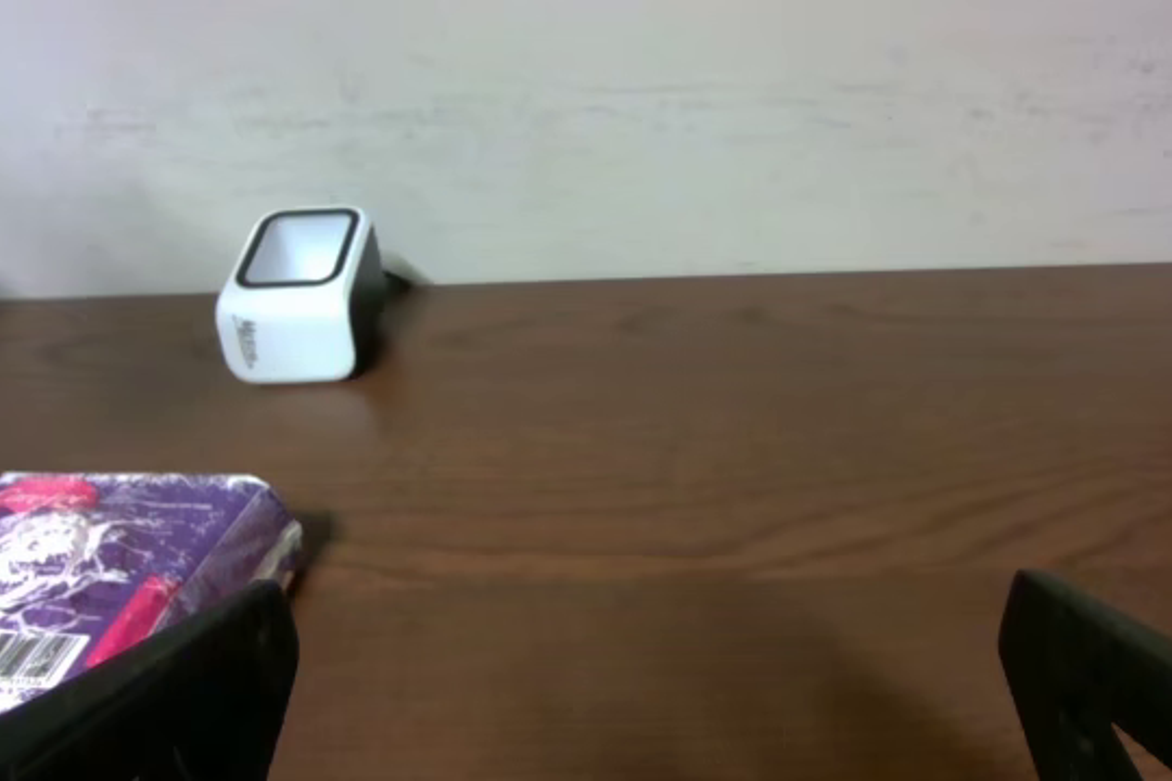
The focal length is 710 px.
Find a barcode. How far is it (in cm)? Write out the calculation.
Position in the image: (18, 658)
Edges: (22, 687), (25, 635)
Span in the image = √((25 − 22)² + (687 − 635)²) = 52 px
Physical span ≈ 1.7 cm
Distance = focal length × physical span ÷ span in the image = 710 × 1.7 ÷ 52 = 23.2 cm
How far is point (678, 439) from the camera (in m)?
0.41
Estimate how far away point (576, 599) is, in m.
0.31
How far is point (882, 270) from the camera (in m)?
0.61
